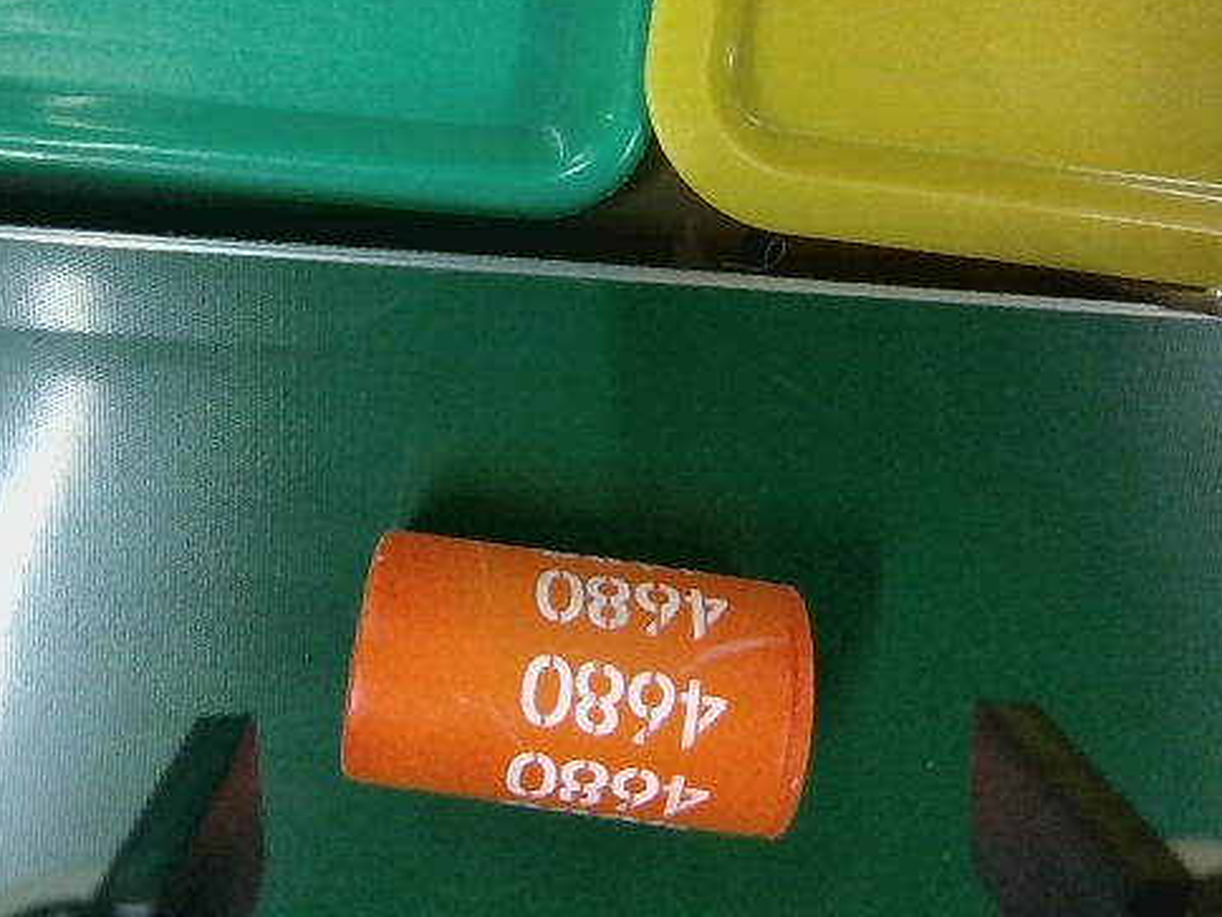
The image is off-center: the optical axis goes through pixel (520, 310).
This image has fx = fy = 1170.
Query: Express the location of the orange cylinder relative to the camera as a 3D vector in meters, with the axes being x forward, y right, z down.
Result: (0.203, 0.004, 0.063)
